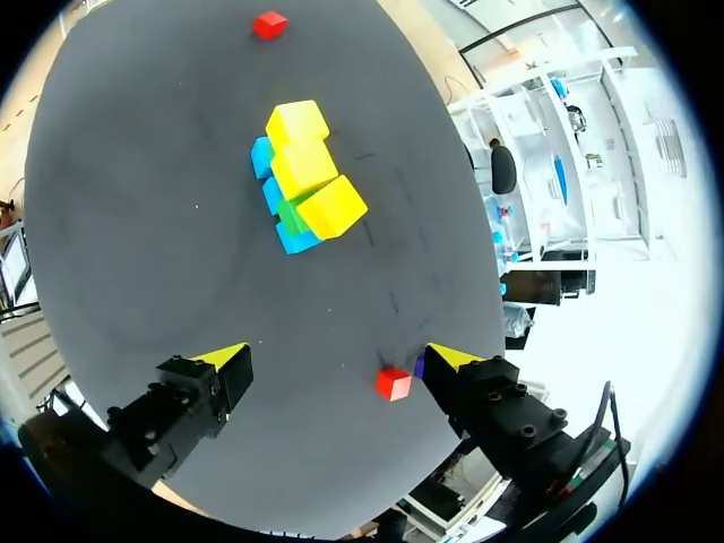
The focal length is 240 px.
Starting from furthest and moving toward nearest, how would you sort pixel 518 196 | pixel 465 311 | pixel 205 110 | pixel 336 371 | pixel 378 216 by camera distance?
1. pixel 518 196
2. pixel 465 311
3. pixel 378 216
4. pixel 336 371
5. pixel 205 110

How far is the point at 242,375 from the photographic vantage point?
9.2 centimetres

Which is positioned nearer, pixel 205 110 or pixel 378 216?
pixel 205 110

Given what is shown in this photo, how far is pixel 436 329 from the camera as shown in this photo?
13.02 inches

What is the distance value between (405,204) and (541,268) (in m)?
1.458

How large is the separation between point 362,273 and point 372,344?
0.283 feet

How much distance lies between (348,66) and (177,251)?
324 millimetres

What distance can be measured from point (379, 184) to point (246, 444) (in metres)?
0.340

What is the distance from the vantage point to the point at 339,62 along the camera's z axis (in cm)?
25.0

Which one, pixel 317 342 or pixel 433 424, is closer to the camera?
pixel 317 342

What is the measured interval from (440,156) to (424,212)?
0.381 feet

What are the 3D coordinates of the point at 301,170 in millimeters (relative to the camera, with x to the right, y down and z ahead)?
(-27, -56, 135)

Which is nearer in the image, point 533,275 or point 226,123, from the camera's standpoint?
point 226,123

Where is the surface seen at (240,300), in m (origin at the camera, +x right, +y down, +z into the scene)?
(-0.094, 0.033, 0.198)

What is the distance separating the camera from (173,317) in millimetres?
165

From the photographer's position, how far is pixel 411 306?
0.989 ft

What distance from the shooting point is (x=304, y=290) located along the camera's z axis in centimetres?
22.9

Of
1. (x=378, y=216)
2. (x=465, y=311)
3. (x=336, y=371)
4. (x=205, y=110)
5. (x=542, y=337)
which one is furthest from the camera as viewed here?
(x=542, y=337)

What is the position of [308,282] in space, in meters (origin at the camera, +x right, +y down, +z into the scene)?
(-0.036, 0.018, 0.231)

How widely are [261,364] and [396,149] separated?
30.5cm

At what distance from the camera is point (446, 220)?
34.2 centimetres

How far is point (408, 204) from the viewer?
301 millimetres

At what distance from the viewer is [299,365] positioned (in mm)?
224
